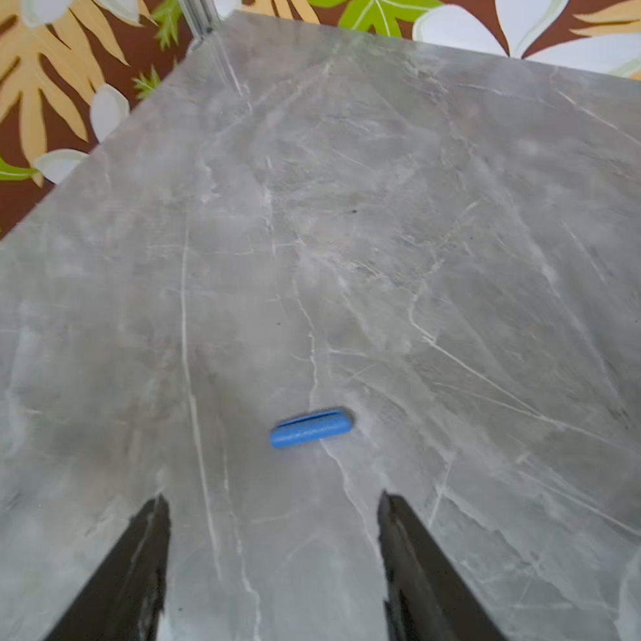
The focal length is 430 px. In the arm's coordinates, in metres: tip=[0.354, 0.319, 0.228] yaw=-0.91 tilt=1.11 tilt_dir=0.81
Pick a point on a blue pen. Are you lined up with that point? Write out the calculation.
Blue pen: pixel (309, 427)
Going straight down, the gripper lands at: (371, 575)
Offset right in the image ≈ -0.030 m
Offset up in the image ≈ 0.083 m
Image right, in the arm's axes = (cos(yaw), sin(yaw)) = (cos(-0.91), sin(-0.91)) = (0.614, -0.790)
Image up, in the arm's axes = (-sin(yaw), cos(yaw)) = (0.790, 0.614)
Move = offset right × image right + offset up × image up = -0.030 × (0.614, -0.790) + 0.083 × (0.790, 0.614) = (0.047, 0.075) m
Goal = tip + move = (0.354, 0.319) + (0.047, 0.075) = (0.401, 0.394) m
Length of the move = √(0.047² + 0.075²) = 0.089 m
Lined up (within 0.02 m)? 0.089 ≥ 0.02, so no
